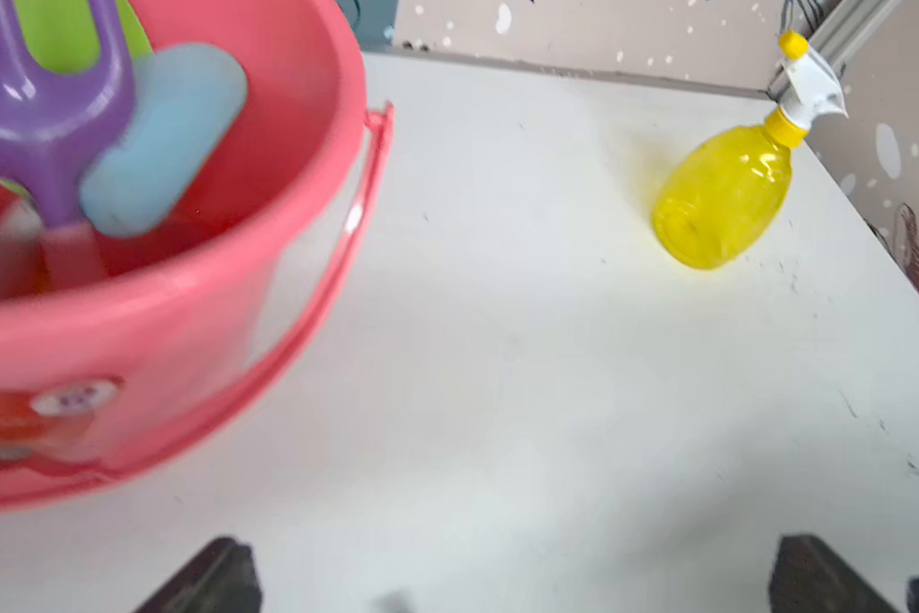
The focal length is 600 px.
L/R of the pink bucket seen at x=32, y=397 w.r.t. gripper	Left
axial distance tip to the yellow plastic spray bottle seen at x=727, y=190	37.0 centimeters
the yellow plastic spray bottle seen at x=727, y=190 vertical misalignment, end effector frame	10.6 centimeters down
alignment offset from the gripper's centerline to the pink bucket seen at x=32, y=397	12.9 centimeters left; 2.4 centimeters down
